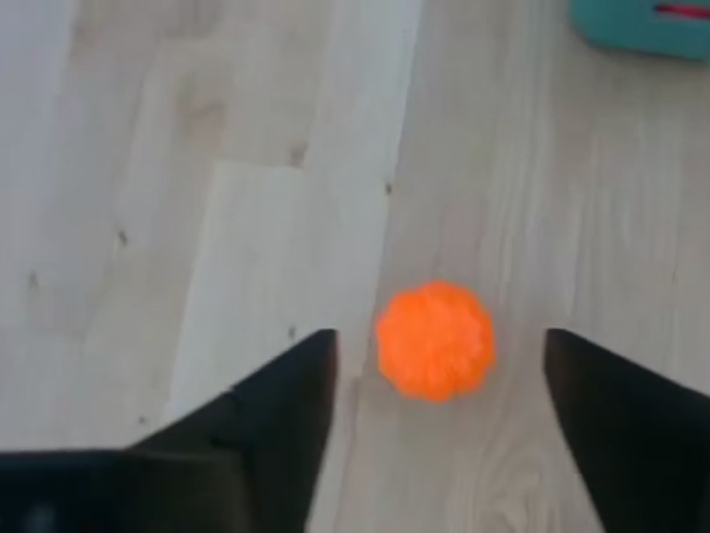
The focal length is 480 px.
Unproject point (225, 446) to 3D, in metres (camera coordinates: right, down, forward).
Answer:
(-0.016, 0.022, 0.060)

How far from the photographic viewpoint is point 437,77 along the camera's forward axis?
24.1 cm

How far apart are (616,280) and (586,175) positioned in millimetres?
53

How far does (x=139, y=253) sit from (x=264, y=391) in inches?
7.81

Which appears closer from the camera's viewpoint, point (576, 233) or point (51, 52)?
point (576, 233)

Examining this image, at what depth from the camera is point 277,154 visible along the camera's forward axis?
247mm

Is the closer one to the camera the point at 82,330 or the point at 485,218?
the point at 485,218

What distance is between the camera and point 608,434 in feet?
0.249

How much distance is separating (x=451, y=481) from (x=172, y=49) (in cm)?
26.0

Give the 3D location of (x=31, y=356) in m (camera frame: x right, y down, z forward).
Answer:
(-0.157, 0.044, 0.248)

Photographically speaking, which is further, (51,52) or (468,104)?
(51,52)

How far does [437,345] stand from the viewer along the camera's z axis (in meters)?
0.188

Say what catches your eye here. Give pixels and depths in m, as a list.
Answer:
- fruit [434, 341]: 0.189 m

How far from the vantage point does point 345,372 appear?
0.226 metres

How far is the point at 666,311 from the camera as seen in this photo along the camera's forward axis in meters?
0.208

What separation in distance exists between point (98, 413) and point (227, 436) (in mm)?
212

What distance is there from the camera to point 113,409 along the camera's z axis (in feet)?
0.783

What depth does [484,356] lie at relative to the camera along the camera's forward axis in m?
0.188
